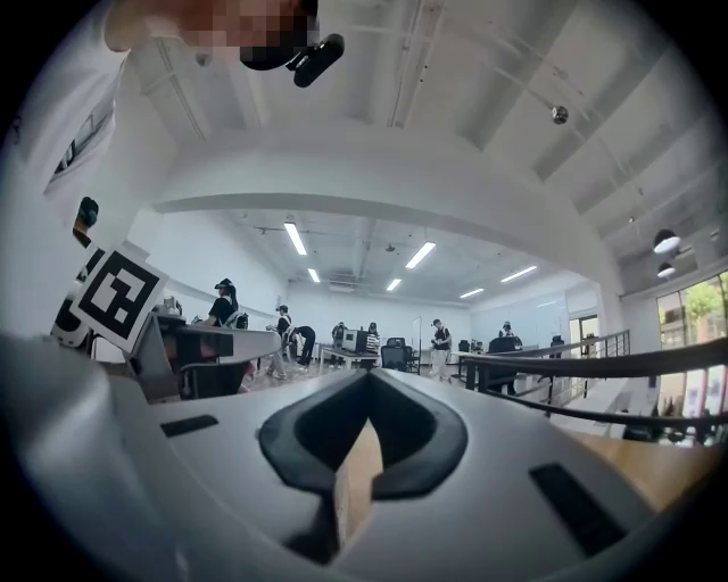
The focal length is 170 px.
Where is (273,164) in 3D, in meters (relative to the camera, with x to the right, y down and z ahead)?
(-0.917, -1.177, 1.312)

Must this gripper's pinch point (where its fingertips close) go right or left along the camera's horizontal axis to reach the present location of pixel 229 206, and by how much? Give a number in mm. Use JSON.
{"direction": "left", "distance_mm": 1372}

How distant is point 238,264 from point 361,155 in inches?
146.94

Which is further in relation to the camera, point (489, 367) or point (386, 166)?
point (386, 166)

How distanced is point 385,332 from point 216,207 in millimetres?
5293

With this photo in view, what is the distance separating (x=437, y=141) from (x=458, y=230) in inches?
48.45

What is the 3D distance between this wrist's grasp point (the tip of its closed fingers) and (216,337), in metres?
0.125

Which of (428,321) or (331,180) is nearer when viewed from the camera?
(331,180)

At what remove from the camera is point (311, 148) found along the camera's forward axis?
1403mm

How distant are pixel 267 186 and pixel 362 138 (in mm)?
1124

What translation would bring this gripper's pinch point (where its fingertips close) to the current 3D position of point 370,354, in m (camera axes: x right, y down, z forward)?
(0.035, 1.376, 3.351)

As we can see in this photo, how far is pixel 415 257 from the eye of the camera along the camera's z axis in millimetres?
3554

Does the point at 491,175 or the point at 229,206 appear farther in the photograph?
the point at 491,175

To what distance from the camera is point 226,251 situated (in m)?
3.066

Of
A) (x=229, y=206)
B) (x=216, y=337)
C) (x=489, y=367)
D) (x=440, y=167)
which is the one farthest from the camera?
(x=440, y=167)

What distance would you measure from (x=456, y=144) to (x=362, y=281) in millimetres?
4569

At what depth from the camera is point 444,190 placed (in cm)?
144.6

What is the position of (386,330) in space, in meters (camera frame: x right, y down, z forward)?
(0.576, 1.466, 5.586)

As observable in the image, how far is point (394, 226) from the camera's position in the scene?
3.809 meters

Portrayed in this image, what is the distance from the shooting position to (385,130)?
1.576 m

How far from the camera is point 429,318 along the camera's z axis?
5805mm

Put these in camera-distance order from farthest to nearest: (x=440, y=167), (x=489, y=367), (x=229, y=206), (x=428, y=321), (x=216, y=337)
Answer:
(x=428, y=321)
(x=440, y=167)
(x=229, y=206)
(x=489, y=367)
(x=216, y=337)

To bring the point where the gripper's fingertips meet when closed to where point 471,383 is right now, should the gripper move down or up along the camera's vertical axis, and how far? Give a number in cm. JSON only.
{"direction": "down", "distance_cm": 69.2}

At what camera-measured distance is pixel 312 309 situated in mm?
5500

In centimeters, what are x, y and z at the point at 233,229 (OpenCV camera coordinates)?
(-302.6, -128.7, 314.0)

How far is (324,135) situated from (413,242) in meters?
3.374

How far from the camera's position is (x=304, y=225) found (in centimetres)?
374.7
